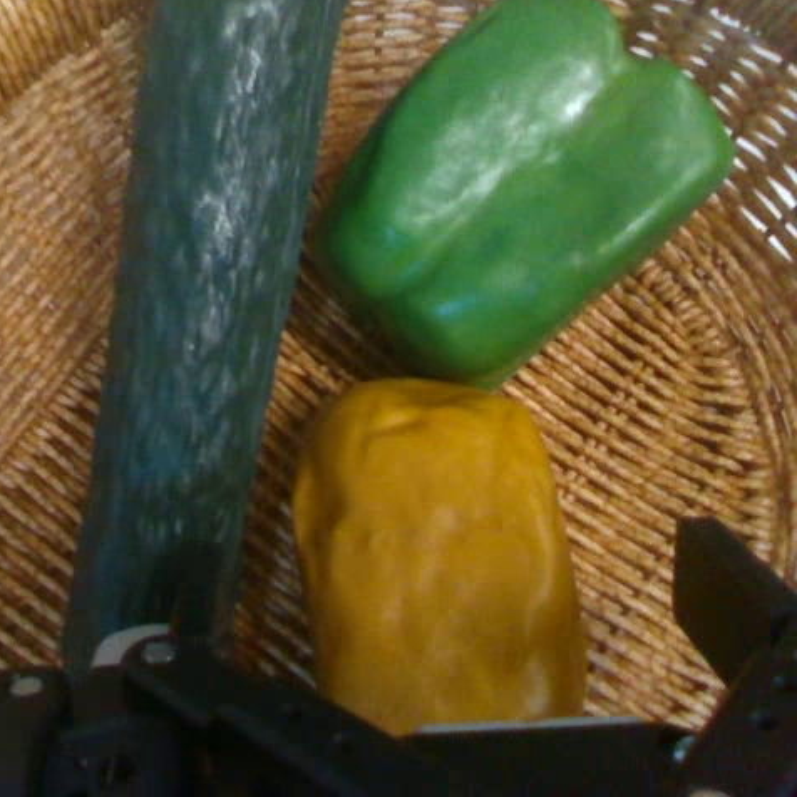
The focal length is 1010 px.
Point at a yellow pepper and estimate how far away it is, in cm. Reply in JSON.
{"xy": [436, 548], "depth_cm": 19.1}
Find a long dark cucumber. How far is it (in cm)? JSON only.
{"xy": [203, 310], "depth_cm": 18.8}
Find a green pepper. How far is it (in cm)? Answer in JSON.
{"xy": [511, 178], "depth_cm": 20.8}
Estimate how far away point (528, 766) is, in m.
0.10
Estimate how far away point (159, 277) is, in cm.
18.9
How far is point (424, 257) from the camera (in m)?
0.21
